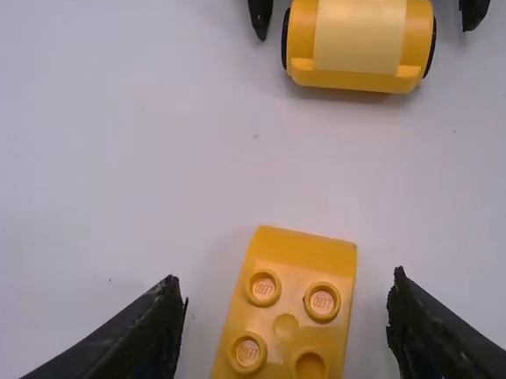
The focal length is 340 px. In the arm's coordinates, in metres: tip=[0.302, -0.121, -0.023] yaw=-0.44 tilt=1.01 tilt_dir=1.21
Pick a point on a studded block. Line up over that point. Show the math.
Studded block: at (295, 308)
Where the gripper would land: (282, 296)
Gap right in the picture ≈ 0.003 m
Gap up in the picture ≈ -0.004 m
Picture right, in the arm's axes = (cos(yaw), sin(yaw)) = (cos(-0.44), sin(-0.44)) = (0.905, -0.426)
Picture up, in the arm's axes = (-sin(yaw), cos(yaw)) = (0.426, 0.905)
Move = gap right × picture right + gap up × picture up = 0.003 × (0.905, -0.426) + (-0.004) × (0.426, 0.905) = (0.001, -0.005) m
Goal = tip + move = (0.302, -0.121) + (0.001, -0.005) = (0.303, -0.126) m
Distance to move = √(0.001² + (-0.005)²) = 0.005 m
Lined up already (within 0.02 m)? 0.005 < 0.02, so yes
